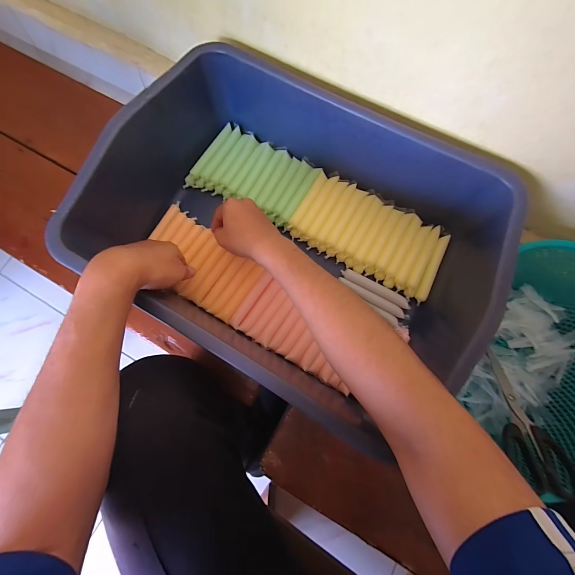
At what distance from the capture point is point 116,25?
51.9cm

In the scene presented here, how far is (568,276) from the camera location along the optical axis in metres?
0.401

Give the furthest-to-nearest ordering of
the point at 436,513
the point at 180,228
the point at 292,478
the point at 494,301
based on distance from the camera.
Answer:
the point at 180,228 > the point at 292,478 > the point at 494,301 > the point at 436,513

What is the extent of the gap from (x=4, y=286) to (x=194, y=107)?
734 mm

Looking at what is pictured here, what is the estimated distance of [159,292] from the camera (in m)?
0.427

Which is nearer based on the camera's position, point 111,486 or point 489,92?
point 111,486

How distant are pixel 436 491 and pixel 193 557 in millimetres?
273

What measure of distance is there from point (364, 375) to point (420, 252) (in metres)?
0.274

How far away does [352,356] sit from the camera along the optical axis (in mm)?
260

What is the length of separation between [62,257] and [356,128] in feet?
1.328

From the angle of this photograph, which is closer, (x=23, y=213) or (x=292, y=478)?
(x=292, y=478)

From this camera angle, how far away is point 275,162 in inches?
19.31

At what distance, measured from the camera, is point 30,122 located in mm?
561

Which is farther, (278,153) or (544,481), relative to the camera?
(278,153)

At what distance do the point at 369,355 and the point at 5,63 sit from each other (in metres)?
0.914

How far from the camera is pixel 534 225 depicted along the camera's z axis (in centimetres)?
43.5

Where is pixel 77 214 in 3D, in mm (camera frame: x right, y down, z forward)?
(-255, -89, 353)

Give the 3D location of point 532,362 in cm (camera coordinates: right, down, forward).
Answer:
(35.3, 10.9, 42.0)

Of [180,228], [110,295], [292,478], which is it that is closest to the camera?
[110,295]

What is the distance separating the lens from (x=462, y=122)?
0.361 metres

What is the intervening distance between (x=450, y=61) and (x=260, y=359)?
0.417 metres

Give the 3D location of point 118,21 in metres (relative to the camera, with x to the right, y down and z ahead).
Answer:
(-0.296, -0.467, 0.511)

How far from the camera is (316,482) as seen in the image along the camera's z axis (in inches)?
16.26
